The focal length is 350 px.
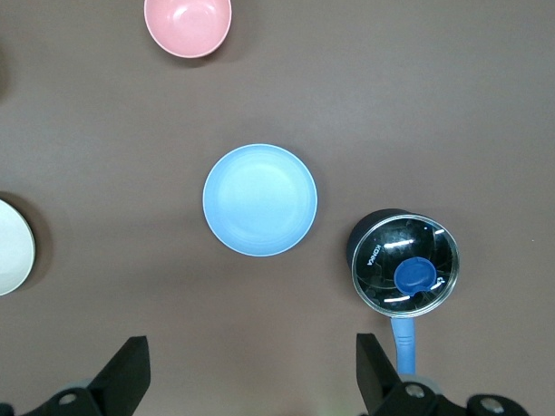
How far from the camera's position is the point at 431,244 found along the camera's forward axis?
0.563m

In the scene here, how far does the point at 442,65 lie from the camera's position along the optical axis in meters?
0.596

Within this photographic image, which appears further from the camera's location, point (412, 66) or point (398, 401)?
point (412, 66)

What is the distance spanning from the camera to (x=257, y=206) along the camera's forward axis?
2.091 ft

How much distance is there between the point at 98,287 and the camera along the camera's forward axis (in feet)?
2.209

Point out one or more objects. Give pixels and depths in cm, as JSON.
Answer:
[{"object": "blue plate", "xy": [260, 199], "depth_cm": 63.6}]

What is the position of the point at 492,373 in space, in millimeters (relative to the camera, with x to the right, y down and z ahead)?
(421, 324, 675)

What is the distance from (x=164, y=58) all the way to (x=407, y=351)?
663 mm

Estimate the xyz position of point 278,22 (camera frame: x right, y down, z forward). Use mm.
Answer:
(2, -314, 594)

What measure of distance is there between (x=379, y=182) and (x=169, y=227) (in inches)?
15.51

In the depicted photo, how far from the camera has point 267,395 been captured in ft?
2.291

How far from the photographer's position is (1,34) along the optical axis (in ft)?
2.004

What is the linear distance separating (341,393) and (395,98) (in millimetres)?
573

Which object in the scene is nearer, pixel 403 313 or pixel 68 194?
pixel 403 313

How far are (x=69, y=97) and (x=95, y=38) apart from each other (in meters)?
0.113

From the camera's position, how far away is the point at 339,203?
2.092ft

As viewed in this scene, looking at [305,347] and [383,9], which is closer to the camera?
[383,9]

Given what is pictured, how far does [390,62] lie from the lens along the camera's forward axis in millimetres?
598
